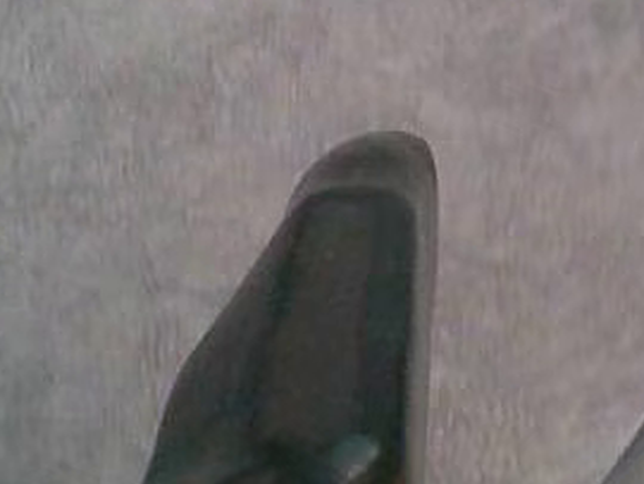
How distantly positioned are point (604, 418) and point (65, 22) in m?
0.18

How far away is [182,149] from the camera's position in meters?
0.25

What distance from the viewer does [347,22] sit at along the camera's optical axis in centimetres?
25.0

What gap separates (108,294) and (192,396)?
191 millimetres

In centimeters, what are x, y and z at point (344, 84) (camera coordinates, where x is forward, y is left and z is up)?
(25.1, -0.6, 4.1)

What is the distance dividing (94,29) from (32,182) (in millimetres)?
41

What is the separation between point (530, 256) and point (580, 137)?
0.04m

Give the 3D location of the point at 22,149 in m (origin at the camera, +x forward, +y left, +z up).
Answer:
(0.245, 0.073, 0.023)

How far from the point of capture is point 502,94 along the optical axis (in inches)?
10.14

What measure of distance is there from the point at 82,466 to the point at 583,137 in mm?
163

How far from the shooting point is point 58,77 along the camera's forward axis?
243mm

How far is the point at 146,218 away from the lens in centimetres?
25.0

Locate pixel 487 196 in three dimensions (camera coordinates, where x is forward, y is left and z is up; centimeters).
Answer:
(26.0, -4.5, 1.2)

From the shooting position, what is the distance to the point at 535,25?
10.19 inches

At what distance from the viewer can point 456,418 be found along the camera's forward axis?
27.0 centimetres

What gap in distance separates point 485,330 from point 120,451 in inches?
4.06

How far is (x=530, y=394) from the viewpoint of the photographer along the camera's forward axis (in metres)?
0.27

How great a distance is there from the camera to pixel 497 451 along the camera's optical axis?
27.4cm
